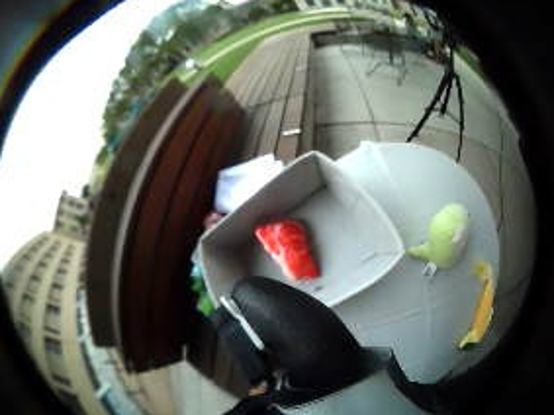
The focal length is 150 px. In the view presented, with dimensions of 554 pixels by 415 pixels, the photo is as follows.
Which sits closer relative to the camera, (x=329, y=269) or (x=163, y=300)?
(x=329, y=269)

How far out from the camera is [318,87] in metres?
1.70

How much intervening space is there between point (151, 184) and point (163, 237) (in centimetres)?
33.4

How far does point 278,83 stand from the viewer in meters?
1.36

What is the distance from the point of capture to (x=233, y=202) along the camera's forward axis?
87.4 centimetres

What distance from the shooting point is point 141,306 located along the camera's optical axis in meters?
0.56

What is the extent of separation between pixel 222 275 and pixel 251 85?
6.997 ft

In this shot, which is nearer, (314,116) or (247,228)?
(247,228)

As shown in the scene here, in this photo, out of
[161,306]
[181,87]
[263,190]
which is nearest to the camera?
[263,190]

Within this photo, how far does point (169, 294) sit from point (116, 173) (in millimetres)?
904

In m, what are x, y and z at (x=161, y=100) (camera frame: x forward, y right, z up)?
(0.836, -0.909, 0.906)

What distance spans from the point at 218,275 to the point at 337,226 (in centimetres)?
31.4

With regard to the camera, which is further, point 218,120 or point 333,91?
point 333,91

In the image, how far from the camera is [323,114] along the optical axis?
4.887ft

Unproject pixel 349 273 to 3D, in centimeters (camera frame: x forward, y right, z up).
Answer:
(31.1, 16.4, -14.2)

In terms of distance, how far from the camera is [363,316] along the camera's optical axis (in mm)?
295

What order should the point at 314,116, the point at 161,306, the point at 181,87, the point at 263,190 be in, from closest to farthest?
the point at 263,190 < the point at 161,306 < the point at 181,87 < the point at 314,116

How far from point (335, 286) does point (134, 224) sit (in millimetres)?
957

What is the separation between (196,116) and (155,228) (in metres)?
0.86

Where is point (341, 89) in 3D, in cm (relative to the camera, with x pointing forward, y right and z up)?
(155.6, 89.2, 146.6)

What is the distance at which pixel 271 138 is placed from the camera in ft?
3.48

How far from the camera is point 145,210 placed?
659mm

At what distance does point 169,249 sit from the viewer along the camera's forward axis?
2.518ft
